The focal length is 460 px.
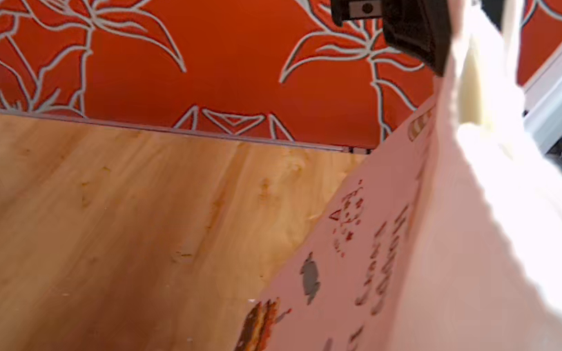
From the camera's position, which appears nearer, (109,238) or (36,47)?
(109,238)

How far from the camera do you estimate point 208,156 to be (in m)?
0.724

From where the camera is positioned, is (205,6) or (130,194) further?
(205,6)

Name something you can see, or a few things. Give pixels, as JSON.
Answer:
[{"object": "bag", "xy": [451, 320]}]

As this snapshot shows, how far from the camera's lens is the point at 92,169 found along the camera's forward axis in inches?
27.29

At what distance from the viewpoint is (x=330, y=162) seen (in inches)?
28.29

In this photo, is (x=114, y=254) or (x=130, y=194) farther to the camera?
(x=130, y=194)

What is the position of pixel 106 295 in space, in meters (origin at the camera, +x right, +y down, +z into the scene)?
(-0.179, 0.116, 0.521)

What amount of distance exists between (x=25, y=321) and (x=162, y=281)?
129 mm

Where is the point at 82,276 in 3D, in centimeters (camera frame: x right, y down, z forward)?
(-21.2, 10.1, 54.1)

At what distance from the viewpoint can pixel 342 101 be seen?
79.7 cm

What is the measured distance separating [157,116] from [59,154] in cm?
19.4

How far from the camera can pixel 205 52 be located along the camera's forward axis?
785mm

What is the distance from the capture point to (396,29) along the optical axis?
9.33 inches

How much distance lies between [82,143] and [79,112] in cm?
17.1

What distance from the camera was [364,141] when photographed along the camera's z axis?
32.86 inches

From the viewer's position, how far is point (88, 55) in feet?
2.690

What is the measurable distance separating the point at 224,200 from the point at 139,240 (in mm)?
117
